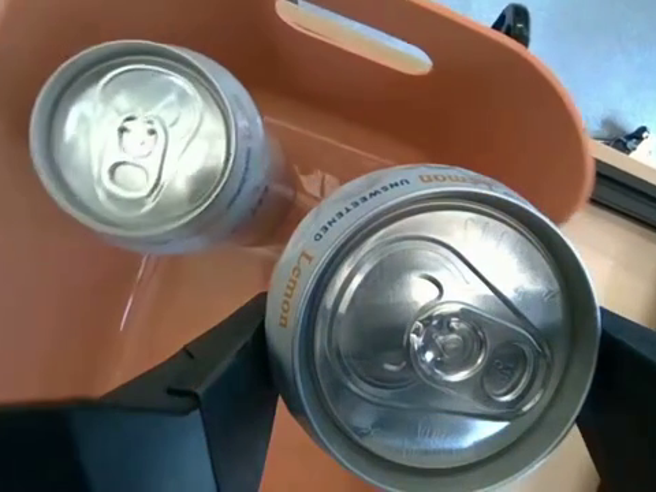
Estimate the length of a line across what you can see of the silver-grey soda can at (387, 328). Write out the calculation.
True span ~ 6.2 cm
Edge pixels: (267, 328), (599, 328)
Apparent span = 599 - 267 = 332 px
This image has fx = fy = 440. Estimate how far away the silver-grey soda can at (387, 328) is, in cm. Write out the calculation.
Distance from the camera = focal length * true span / apparent span = 440 * 6.2 / 332 = 8.2 cm
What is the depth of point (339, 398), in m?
0.078
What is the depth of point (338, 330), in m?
0.078
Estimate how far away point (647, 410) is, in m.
0.073
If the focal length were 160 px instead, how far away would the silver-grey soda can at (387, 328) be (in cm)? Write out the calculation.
Distance from the camera = focal length * true span / apparent span = 160 * 6.2 / 332 = 3.0 cm
